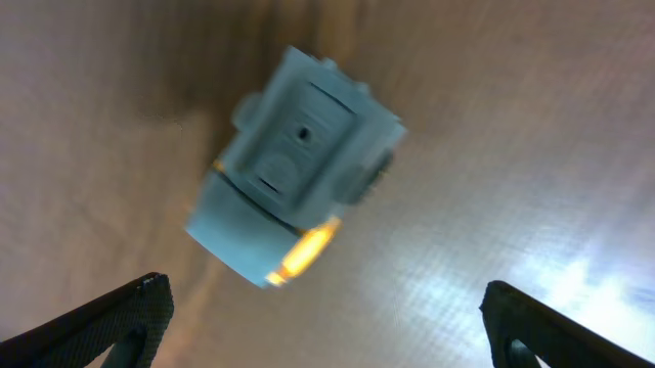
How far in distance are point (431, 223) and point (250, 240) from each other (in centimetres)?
10.0

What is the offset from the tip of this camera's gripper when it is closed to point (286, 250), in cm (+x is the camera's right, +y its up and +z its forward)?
(-1.3, 1.1, 2.1)

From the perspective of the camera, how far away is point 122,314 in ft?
0.246

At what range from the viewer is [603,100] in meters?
0.149

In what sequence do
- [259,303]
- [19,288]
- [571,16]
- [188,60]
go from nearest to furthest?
1. [571,16]
2. [188,60]
3. [259,303]
4. [19,288]

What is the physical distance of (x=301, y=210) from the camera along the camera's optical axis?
112 millimetres

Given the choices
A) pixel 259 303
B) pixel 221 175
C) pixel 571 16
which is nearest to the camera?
pixel 221 175

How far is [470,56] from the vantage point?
15.5 centimetres

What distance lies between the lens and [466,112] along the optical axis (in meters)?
0.160

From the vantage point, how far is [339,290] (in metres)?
0.189

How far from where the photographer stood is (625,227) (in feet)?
0.519

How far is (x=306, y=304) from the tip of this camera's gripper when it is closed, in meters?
0.107

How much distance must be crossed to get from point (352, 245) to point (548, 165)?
0.343 feet

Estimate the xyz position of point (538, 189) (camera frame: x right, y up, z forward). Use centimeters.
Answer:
(10.5, -0.3, 16.1)

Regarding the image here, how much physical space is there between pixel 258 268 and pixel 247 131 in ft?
0.162

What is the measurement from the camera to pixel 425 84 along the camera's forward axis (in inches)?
6.30

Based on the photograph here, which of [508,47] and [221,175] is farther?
[508,47]

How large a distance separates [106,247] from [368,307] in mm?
168

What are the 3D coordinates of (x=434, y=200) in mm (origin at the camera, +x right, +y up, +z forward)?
(57, -9, 171)

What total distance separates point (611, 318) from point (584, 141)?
0.305 feet

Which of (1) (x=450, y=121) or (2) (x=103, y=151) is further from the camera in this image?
(2) (x=103, y=151)

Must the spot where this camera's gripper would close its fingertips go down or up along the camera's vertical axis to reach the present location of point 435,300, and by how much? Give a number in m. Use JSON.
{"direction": "down", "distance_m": 0.030}

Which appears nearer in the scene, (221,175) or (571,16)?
(221,175)

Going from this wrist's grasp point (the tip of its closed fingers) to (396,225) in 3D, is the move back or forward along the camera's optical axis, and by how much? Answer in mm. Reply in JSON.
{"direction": "forward", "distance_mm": 82}

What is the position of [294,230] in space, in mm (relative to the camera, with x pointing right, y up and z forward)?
(-10, -16, 114)

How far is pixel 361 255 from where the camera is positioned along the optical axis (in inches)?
7.20

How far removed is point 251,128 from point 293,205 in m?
0.029
